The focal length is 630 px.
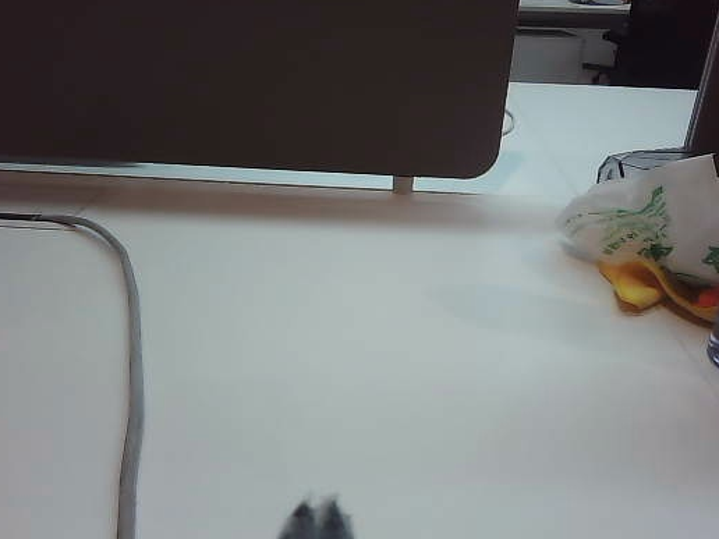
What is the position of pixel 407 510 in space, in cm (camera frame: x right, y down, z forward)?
(2.3, 11.6, 30.4)

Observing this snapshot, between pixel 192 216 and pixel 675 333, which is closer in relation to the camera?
pixel 675 333

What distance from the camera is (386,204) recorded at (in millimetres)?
677

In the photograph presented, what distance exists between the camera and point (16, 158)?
27.64 inches

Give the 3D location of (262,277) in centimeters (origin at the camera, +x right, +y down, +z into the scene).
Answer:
(-7.9, 0.7, 52.1)

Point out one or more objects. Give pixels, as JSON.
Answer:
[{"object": "grey cable", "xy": [135, 400]}]

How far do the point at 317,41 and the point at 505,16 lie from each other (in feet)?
0.58

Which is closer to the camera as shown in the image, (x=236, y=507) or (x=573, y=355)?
(x=236, y=507)

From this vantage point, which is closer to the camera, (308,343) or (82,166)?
(308,343)

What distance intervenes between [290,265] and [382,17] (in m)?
0.25

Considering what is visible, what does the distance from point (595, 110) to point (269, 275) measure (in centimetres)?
77.2

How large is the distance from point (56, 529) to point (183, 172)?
0.52m

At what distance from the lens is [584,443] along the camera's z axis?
0.35 metres

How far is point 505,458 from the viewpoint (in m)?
0.34

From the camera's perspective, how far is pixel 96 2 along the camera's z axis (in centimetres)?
60.9

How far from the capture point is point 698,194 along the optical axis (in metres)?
0.45

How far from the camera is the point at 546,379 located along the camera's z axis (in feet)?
1.31

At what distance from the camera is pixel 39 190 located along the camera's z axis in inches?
27.86
